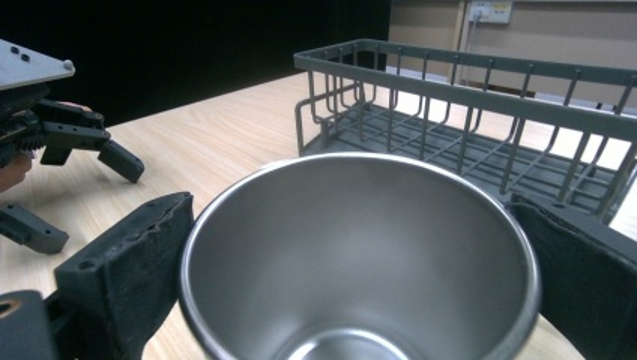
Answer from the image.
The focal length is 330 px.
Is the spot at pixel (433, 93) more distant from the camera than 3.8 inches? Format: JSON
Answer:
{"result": true}
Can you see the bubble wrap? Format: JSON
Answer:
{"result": false}
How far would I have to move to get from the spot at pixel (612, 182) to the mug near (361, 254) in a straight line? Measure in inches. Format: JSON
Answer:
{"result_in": 5.2}
